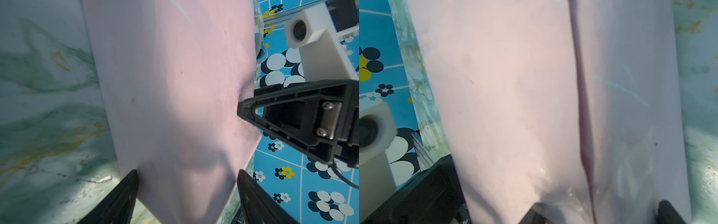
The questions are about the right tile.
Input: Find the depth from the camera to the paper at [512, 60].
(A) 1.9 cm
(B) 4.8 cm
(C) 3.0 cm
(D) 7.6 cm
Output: D
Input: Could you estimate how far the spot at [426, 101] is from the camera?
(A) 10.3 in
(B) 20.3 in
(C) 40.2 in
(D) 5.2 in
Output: B
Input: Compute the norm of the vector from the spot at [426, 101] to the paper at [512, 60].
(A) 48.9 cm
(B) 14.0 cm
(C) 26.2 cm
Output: A
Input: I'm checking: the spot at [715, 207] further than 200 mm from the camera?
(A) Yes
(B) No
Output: B
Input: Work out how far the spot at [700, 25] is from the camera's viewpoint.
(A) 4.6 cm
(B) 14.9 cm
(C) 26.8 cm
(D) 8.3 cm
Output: D
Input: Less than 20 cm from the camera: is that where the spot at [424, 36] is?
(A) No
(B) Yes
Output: B
